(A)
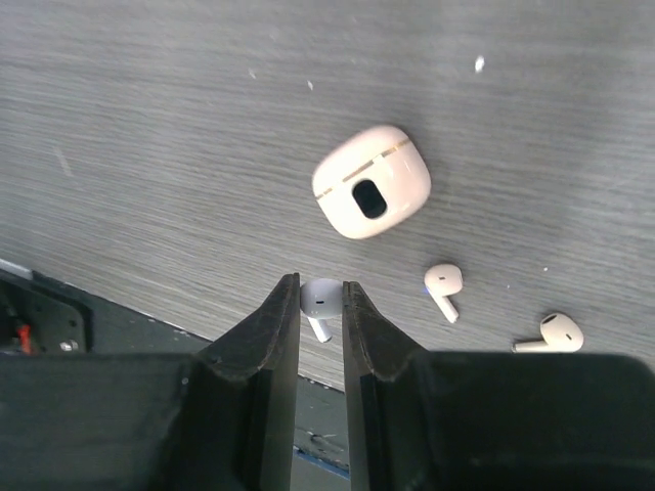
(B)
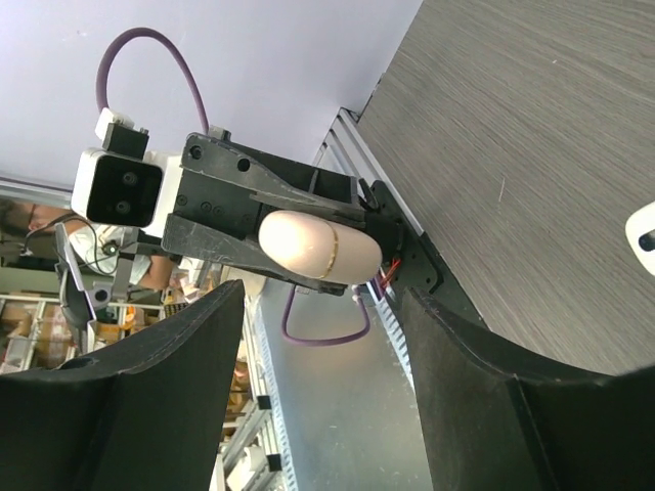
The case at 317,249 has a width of 2.3 cm.
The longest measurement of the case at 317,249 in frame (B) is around 5.2 cm.
